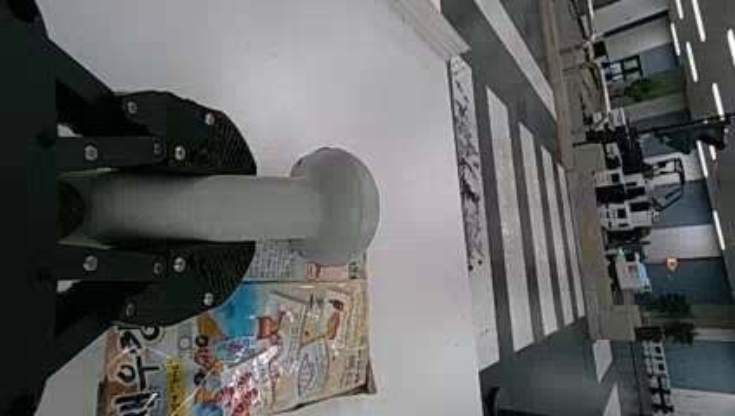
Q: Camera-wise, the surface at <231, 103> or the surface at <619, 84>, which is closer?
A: the surface at <231, 103>
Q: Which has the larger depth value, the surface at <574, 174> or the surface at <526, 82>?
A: the surface at <574, 174>
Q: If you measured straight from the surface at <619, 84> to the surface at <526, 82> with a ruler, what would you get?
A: 11.16 meters
